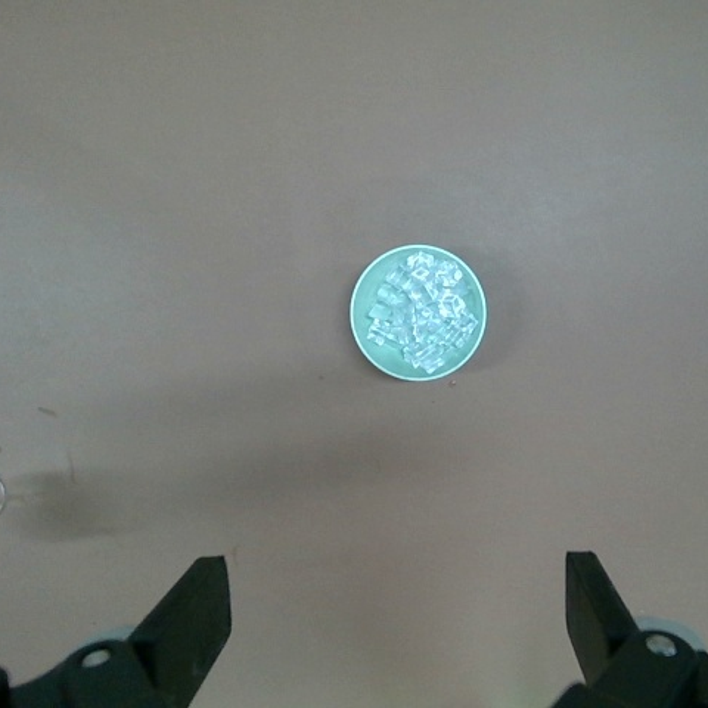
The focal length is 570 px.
Input: Gripper needs to face the ice. What's the shift across and up/down?
(A) right by 0 centimeters, up by 6 centimeters
(B) right by 0 centimeters, down by 6 centimeters
Output: (A) right by 0 centimeters, up by 6 centimeters
Input: With 20 centimeters more along my pointing direction, would I still be short of the ice?
(A) Yes
(B) No
Output: (A) Yes
